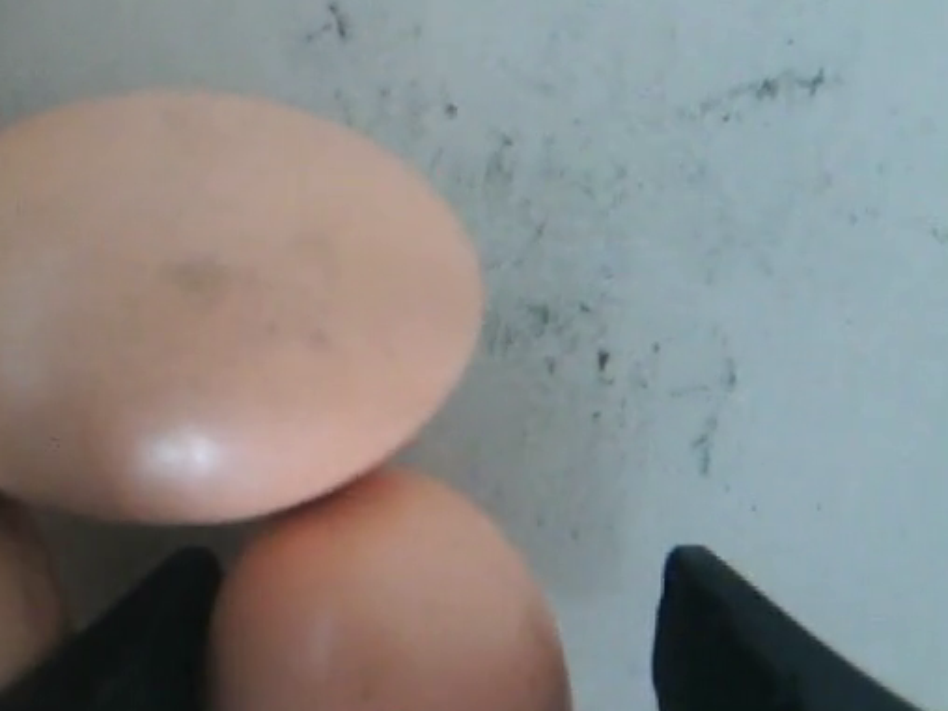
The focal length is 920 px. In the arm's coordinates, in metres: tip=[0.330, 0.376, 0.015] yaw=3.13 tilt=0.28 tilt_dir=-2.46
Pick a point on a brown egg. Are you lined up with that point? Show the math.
Brown egg: at (394, 676)
Where the gripper would land: (441, 612)
Error right in the image ≈ -0.011 m
Error up in the image ≈ 0.008 m, after correcting for the viewing angle (in raw pixels, the point is below the landing spot)
Image right, in the arm's axes = (cos(yaw), sin(yaw)) = (cos(3.13), sin(3.13)) = (-1.000, 0.012)
Image up, in the arm's axes = (-sin(yaw), cos(yaw)) = (-0.012, -1.000)
Move = error right × image right + error up × image up = -0.011 × (-1.000, 0.012) + 0.008 × (-0.012, -1.000) = (0.011, -0.008) m
New position = tip + move = (0.330, 0.376) + (0.011, -0.008) = (0.341, 0.368) m
Distance to move = √(0.011² + (-0.008)²) = 0.014 m
Lined up (within 0.02 m)? 0.014 < 0.02, so yes
